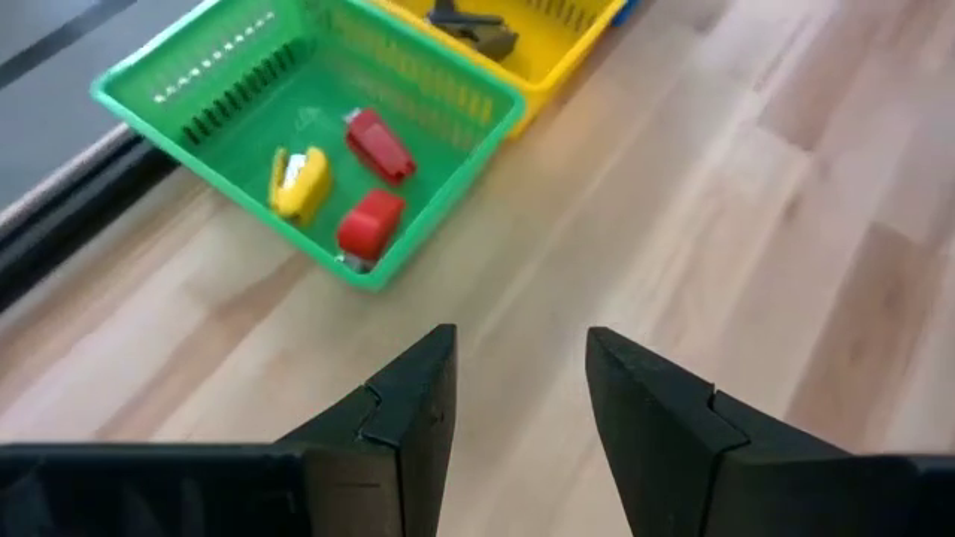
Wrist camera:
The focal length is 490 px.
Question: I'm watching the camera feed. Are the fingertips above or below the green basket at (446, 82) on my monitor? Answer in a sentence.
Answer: In the camera image, the fingertips are below the green basket at (446, 82).

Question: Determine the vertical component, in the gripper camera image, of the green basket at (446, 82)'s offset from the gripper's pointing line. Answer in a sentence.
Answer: Viewed through the wrist-mounted camera, the green basket at (446, 82) is displaced vertically from the gripper's boresight by 62 mm up.

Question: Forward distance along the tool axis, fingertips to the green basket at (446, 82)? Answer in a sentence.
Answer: The fingertips would come level with the green basket at (446, 82) after a forward move of 154 mm.

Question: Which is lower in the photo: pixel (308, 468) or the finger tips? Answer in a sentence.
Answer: In the photo, pixel (308, 468) appears lower than the finger tips.

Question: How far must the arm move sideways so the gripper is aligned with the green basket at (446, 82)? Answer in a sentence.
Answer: Relative to the jaws, the side-to-side position of the green basket at (446, 82) is 27 mm left.

